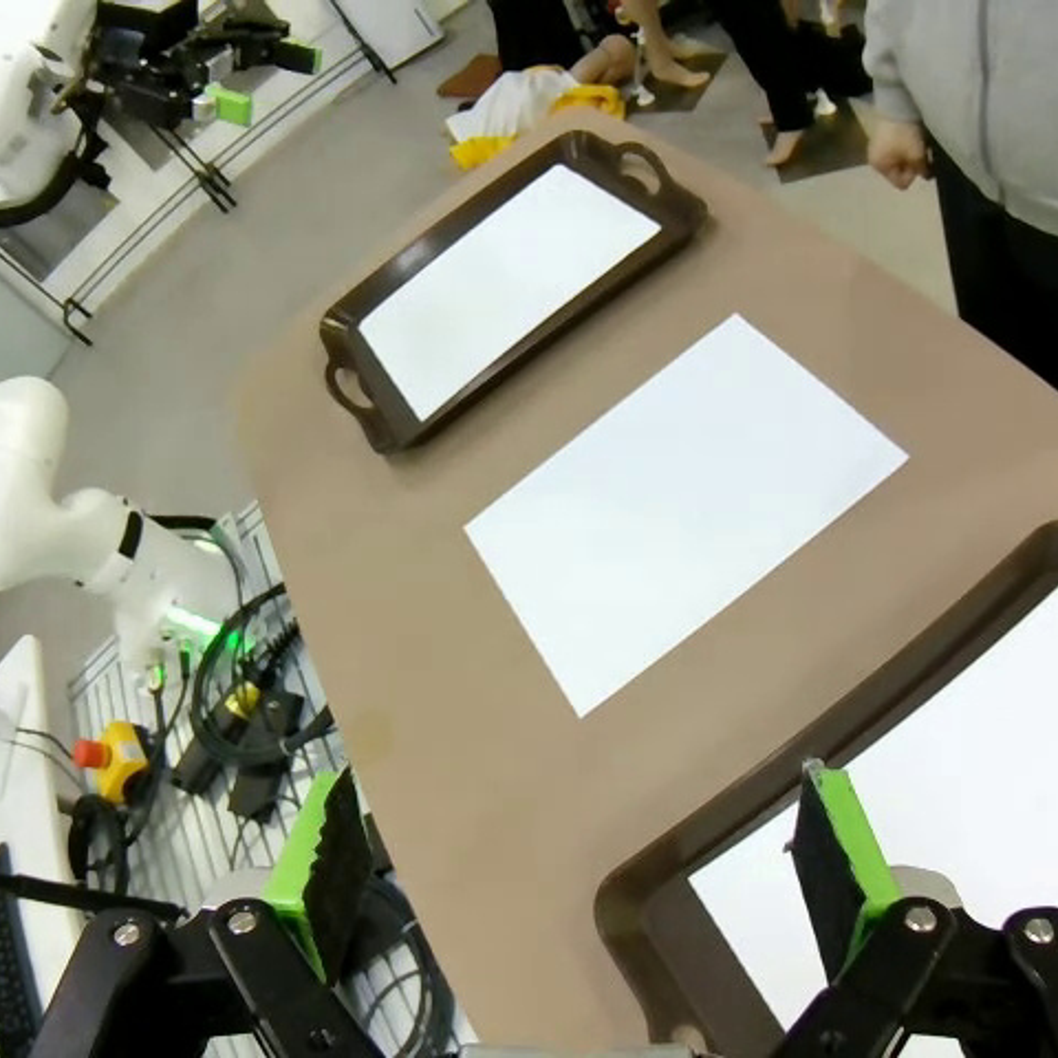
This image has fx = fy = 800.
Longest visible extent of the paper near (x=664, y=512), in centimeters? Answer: About 29.2 cm
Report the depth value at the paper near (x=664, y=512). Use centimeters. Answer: About 59.2 cm
